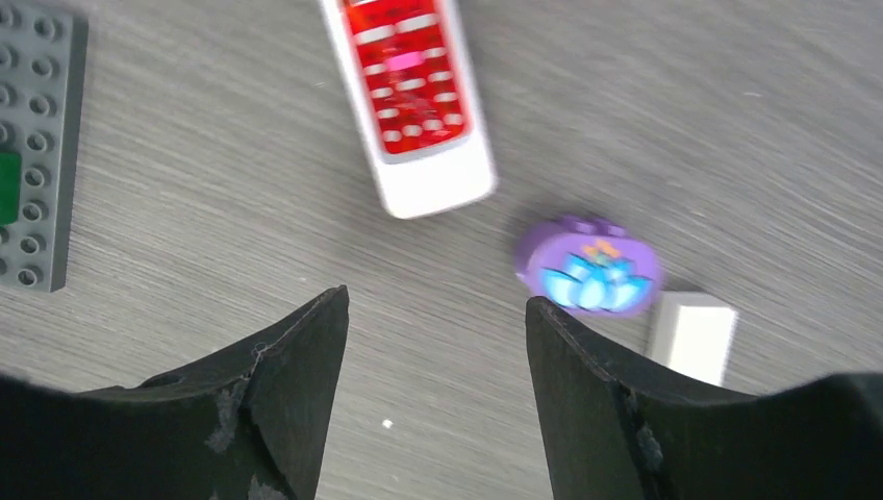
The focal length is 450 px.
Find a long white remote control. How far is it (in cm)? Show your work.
Position in the image: (397, 36)
Endpoints: (355, 113), (473, 77)
Size in pixels = √((473 − 355)² + (113 − 77)²) = 123 px
Actual size ≈ 5.5 cm
Distance = focal length × actual size / size in pixels = 450 × 5.5 / 123 = 20.1 cm
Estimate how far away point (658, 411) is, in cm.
6.0
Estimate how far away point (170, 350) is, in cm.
23.6
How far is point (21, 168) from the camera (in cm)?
20.2
